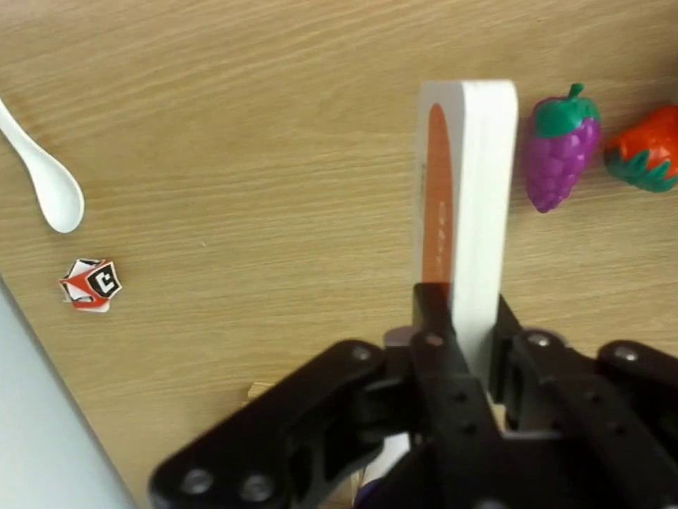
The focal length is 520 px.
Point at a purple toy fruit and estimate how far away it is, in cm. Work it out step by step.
Pixel: (566, 122)
Edges: (544, 212), (575, 84)
Size in pixels = √((575 − 544)² + (212 − 84)²) = 132 px
Real size ≈ 8.2 cm
Distance from the camera = focal length × real size / size in pixels = 520 × 8.2 / 132 = 32.3 cm
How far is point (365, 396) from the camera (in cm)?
11.6
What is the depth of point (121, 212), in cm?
43.8
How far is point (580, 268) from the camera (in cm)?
38.5
